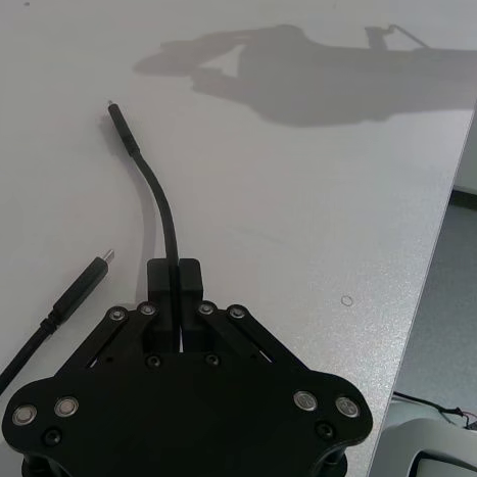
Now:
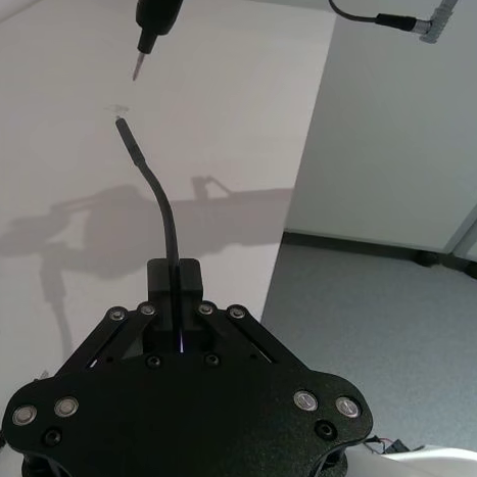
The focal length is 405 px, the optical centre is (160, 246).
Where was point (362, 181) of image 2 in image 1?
out of view
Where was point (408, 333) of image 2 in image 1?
out of view
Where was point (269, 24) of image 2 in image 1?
out of view
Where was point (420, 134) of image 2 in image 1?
out of view
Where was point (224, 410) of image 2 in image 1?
on the gripper
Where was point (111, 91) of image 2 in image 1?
out of view
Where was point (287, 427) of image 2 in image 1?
on the gripper
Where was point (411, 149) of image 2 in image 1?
out of view
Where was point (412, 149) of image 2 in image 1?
out of view
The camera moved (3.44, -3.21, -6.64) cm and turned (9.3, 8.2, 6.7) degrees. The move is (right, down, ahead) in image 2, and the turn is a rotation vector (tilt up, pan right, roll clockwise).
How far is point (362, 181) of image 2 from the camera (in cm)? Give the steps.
In image 1: out of view, so can't triangulate
Depth by eye ≈ 116.1 cm
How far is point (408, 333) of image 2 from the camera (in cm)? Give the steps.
In image 1: out of view, so can't triangulate
Depth by eye ≈ 115.3 cm
